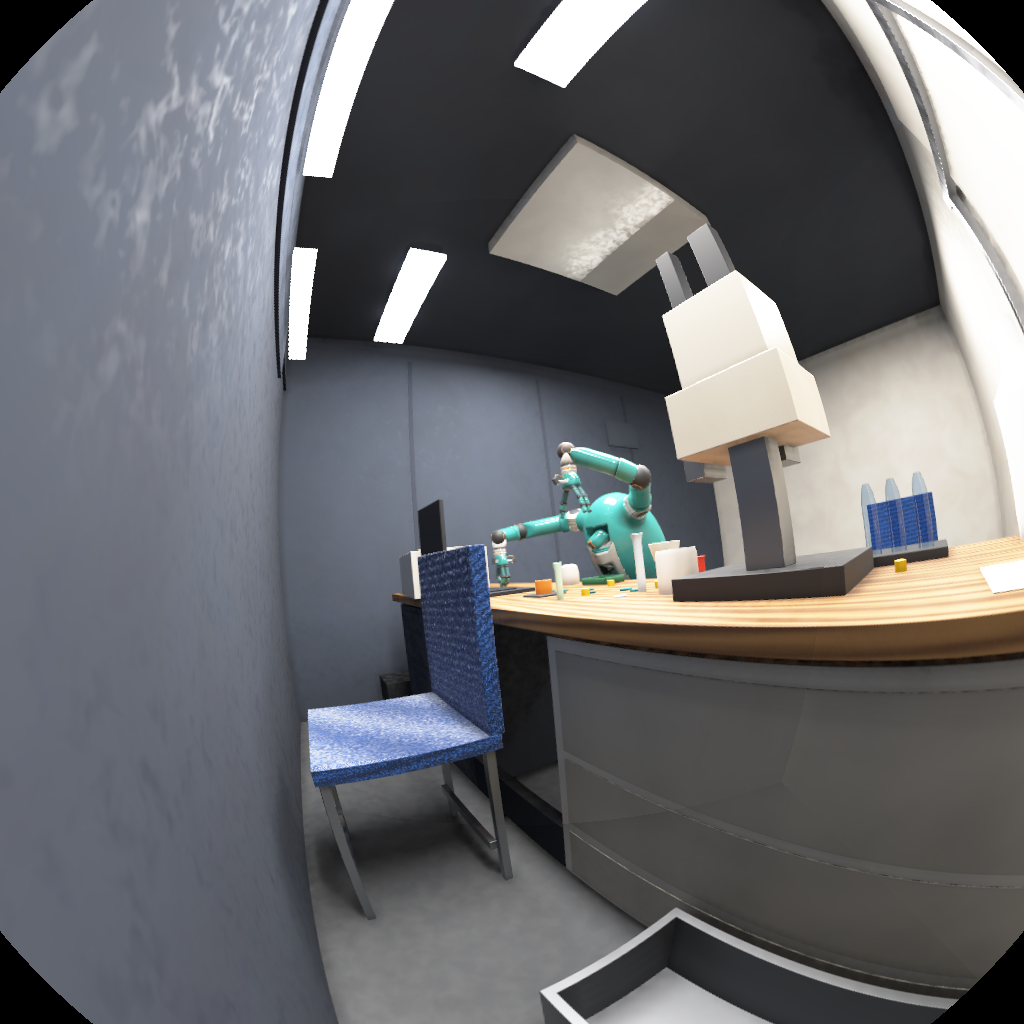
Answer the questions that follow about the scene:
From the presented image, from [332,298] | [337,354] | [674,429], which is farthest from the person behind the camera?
[337,354]

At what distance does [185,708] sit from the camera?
33.8 cm

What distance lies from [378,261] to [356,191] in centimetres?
51.9

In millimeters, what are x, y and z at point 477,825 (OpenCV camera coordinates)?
(-96, 874, 870)

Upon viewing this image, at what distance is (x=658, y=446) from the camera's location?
389.8 centimetres

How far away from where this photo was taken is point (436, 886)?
731 millimetres

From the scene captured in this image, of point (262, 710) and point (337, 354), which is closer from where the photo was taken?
point (262, 710)

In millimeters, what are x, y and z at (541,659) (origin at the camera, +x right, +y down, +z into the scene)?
(116, 582, 1500)

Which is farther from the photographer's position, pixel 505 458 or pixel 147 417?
pixel 505 458

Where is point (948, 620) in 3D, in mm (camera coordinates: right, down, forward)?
(399, 99, 195)

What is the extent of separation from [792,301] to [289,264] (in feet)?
10.782

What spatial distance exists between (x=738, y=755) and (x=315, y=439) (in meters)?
2.598

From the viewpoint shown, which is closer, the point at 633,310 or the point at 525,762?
the point at 525,762

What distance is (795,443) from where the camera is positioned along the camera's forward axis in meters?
0.639

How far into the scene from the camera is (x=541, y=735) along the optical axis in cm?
144.1

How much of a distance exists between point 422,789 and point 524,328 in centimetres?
285.6

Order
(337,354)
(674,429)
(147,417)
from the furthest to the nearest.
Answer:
(337,354)
(674,429)
(147,417)

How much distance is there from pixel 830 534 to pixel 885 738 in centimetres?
388.5

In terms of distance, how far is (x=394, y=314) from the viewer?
220.3cm

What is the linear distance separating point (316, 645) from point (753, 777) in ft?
7.693

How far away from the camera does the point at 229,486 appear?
76.7 cm

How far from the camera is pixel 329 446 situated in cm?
236.2

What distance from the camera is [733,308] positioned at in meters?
0.580
